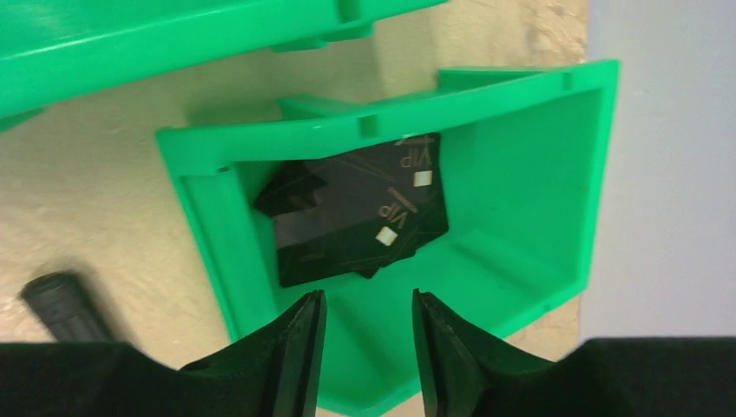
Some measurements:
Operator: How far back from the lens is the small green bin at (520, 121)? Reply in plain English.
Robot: Close to 19.6 cm.
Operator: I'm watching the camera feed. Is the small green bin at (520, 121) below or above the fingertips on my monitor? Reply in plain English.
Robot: In the picture, the small green bin at (520, 121) is above the fingertips.
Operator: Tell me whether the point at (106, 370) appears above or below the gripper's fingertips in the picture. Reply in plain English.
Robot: In the picture, the point at (106, 370) is below the gripper's fingertips.
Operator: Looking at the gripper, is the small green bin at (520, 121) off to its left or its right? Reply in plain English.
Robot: From what I can see, right.
